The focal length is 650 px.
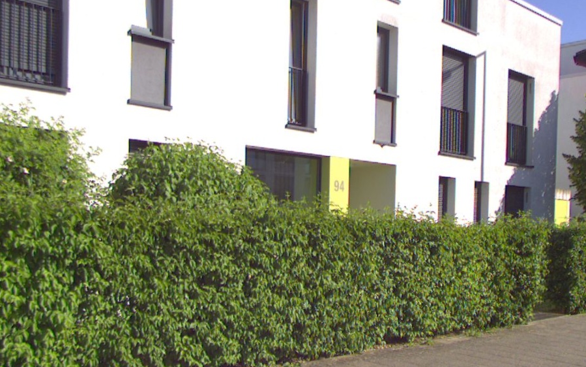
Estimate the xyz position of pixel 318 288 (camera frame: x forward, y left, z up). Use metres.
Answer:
(6.55, -0.26, -1.03)

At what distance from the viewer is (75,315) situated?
485cm

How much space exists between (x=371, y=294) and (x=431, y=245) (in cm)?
125

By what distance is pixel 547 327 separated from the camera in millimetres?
9168

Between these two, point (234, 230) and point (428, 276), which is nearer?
point (234, 230)

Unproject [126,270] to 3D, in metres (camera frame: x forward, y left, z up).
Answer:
(5.12, 1.34, -0.67)

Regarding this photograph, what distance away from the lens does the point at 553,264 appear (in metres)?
11.4

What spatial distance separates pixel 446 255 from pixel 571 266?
420 cm

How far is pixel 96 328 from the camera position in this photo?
16.1 feet

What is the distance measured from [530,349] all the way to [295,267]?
318cm

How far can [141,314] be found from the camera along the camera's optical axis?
16.9 feet

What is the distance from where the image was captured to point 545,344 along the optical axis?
7775 millimetres

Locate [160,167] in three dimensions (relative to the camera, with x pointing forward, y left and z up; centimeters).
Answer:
(669, 138, 15)

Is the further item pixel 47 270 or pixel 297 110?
pixel 297 110

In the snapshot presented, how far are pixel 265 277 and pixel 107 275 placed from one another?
1.58 meters

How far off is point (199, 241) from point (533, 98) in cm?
1460

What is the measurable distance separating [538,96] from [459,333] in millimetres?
11307

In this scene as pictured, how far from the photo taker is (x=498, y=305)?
368 inches

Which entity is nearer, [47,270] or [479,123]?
[47,270]

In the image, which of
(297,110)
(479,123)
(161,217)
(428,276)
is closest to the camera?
(161,217)

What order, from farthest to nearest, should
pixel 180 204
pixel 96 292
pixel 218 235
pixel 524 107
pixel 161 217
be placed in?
pixel 524 107, pixel 180 204, pixel 218 235, pixel 161 217, pixel 96 292

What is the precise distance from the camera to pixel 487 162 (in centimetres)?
1604

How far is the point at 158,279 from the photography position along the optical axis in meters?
5.20
